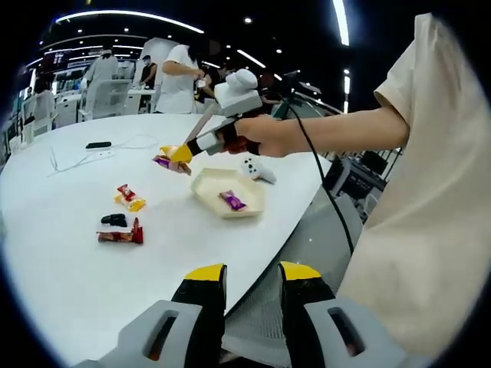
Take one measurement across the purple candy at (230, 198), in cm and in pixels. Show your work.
Actual span ≈ 7.0 cm
Endpoints: (223, 192), (242, 210)
Span in the image = √((242 - 223)² + (210 - 192)²) = 26 px
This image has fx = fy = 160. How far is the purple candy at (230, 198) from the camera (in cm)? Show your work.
Depth = focal length × actual span / span in the image = 160 × 7.0 / 26 = 43.1 cm
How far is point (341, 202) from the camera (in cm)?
39.5
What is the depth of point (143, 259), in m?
0.217
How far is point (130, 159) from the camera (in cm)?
43.2
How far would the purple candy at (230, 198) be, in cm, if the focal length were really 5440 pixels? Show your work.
Depth = focal length × actual span / span in the image = 5440 × 7.0 / 26 = 1464.6 cm
